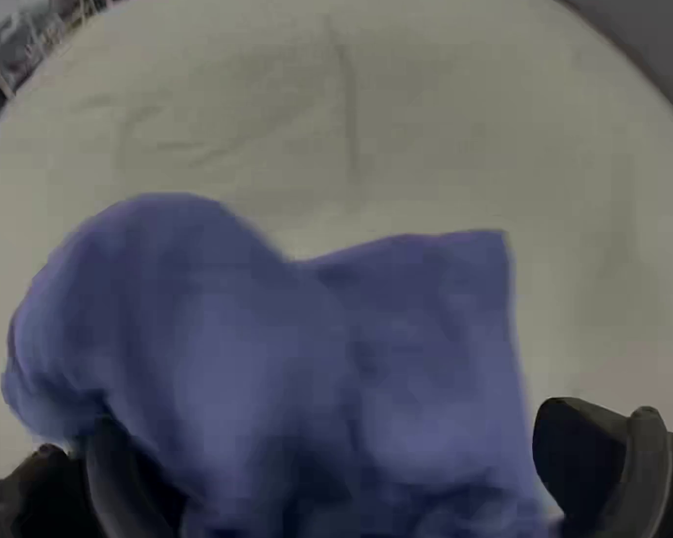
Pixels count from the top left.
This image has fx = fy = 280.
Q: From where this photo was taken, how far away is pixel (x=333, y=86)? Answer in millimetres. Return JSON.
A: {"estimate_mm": 206}
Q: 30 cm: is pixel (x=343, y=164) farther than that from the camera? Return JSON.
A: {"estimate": false}
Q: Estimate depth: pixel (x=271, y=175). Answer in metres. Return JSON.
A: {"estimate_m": 0.177}
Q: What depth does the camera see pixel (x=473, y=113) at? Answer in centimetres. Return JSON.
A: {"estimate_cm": 19.2}
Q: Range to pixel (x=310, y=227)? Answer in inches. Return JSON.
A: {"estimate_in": 6.6}
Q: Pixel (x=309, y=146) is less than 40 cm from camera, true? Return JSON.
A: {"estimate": true}
